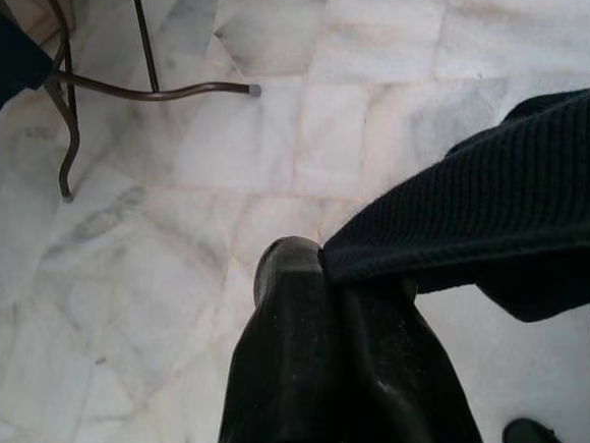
What's the range from the camera to point (x=380, y=43)? Roughly is fine.
Answer:
I'd say 833 mm.
Need the closer of point (x=330, y=311) and point (x=144, y=438) to the camera.
Answer:
The nearer one is point (x=330, y=311).
what's the real distance point (x=525, y=435) to point (x=330, y=311)
Roughly is fine.
Answer:
My estimate is 633 mm.
Can you see whether point (x=234, y=240) or point (x=371, y=262) is farther from the camera?
Answer:
Looks like point (x=234, y=240).
Tell me the distance between the camera and point (x=525, y=435). Roughly is fine.
Answer:
It's 543 mm away.
Depth reading at point (x=525, y=134)? Roughly is fine.
Answer:
It's 60 mm away.
Tell me the distance between point (x=234, y=240) and point (x=525, y=134). Roughly is fine.
Answer:
~803 mm
